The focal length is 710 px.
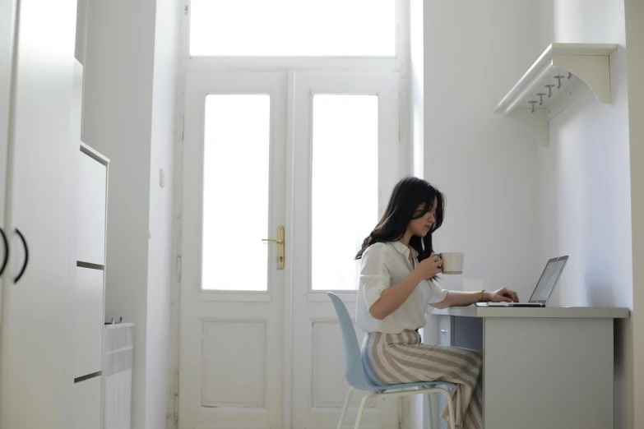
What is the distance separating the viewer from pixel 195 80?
12.8 ft

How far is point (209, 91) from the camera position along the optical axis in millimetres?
3908

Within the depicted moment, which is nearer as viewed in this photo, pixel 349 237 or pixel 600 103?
pixel 600 103

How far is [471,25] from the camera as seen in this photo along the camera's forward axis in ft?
11.2

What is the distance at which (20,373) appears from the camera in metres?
1.50

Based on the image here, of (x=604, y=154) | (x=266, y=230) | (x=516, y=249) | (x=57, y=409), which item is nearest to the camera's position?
(x=57, y=409)

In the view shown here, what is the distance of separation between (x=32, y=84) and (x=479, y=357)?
162 centimetres

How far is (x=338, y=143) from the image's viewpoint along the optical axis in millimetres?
3873

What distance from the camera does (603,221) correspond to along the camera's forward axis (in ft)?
7.93

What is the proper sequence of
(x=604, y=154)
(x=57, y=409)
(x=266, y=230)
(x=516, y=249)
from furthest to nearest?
(x=266, y=230), (x=516, y=249), (x=604, y=154), (x=57, y=409)

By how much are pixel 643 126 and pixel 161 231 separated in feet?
7.60

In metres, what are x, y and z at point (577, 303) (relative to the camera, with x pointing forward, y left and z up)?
(2.68, -0.97, -0.34)

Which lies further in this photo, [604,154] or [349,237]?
[349,237]

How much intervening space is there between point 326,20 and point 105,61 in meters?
1.25

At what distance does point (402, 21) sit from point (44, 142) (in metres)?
2.71

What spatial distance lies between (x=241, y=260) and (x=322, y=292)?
470mm

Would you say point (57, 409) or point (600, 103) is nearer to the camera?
point (57, 409)

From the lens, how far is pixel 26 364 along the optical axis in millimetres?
1533

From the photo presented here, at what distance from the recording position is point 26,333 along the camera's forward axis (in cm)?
153

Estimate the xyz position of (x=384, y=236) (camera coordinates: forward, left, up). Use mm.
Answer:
(2445, -215, -75)

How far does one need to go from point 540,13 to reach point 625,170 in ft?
4.50

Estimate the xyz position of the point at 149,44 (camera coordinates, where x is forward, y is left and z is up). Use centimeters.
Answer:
(345, 84, 83)

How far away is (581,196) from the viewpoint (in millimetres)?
2641
